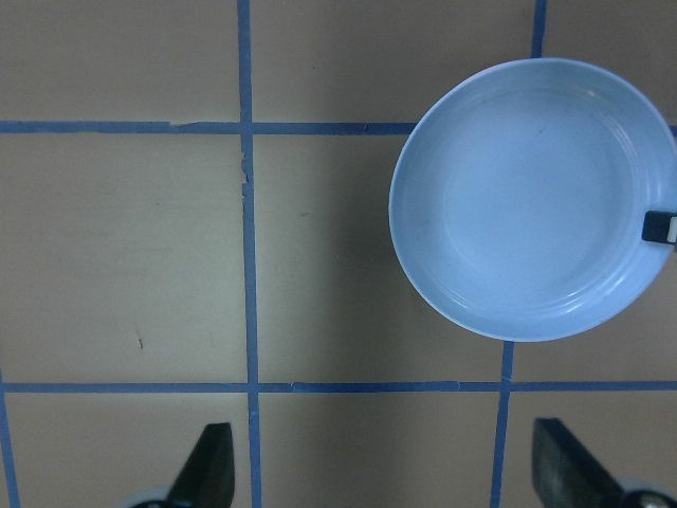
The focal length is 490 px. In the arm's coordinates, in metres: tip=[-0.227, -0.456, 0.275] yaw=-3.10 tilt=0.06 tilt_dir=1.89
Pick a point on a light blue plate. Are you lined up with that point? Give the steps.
Light blue plate: pixel (530, 175)
Spot straight below the gripper: (351, 264)
Error right in the image ≈ 0.156 m
Error up in the image ≈ 0.078 m
Image right, in the arm's axes = (cos(yaw), sin(yaw)) = (cos(-3.10), sin(-3.10)) = (-0.999, -0.042)
Image up, in the arm's axes = (-sin(yaw), cos(yaw)) = (0.042, -0.999)
Move = error right × image right + error up × image up = 0.156 × (-0.999, -0.042) + 0.078 × (0.042, -0.999) = (-0.153, -0.084) m
Target = tip + move = (-0.227, -0.456) + (-0.153, -0.084) = (-0.380, -0.540) m
Length of the move = √((-0.153)² + (-0.084)²) = 0.175 m
Lined up (within 0.02 m)? 0.175 ≥ 0.02, so no
